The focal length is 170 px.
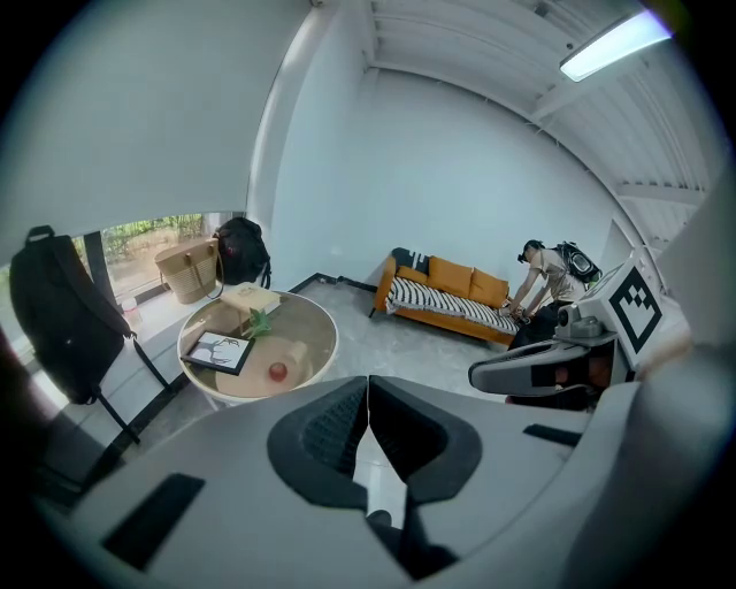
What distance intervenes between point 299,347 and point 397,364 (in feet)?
2.634

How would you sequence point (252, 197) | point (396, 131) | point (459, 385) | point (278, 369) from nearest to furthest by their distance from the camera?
1. point (278, 369)
2. point (252, 197)
3. point (459, 385)
4. point (396, 131)

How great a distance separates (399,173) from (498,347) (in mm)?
2444

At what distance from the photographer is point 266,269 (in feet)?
3.559

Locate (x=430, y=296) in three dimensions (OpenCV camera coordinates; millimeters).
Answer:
(632, 44, 1656)

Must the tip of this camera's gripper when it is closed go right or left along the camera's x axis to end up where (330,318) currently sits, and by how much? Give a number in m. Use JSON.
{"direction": "left", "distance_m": 0.179}

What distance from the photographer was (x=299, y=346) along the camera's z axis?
0.768m

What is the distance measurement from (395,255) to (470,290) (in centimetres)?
100.1

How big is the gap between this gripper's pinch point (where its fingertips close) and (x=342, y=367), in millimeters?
1120

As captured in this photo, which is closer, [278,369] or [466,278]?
[278,369]

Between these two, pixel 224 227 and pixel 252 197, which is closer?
pixel 224 227

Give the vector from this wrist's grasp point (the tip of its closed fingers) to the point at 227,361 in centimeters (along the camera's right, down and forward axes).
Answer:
(-43.7, 16.2, 31.6)

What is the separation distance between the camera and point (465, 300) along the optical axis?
1790 millimetres

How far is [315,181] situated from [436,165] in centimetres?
135.5

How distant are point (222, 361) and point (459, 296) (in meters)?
2.085

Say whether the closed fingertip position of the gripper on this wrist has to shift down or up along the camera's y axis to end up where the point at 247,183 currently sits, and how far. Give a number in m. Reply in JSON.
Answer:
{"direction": "up", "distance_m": 0.794}

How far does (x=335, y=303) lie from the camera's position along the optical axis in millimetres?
1879

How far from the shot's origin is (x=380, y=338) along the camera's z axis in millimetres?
1509

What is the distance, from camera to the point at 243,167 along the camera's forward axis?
2.723 ft

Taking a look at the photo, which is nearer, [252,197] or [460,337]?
[252,197]

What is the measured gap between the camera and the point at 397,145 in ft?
5.305

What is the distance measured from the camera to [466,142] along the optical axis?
146.9 cm

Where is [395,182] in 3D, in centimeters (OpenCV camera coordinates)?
(32.4, -126.3, 179.0)

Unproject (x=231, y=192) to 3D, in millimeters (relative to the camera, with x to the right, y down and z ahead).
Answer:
(-847, -623, 835)

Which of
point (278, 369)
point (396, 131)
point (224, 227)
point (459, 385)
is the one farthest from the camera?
point (396, 131)

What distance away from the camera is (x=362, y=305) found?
199.3 centimetres

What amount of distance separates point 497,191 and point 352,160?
1768mm
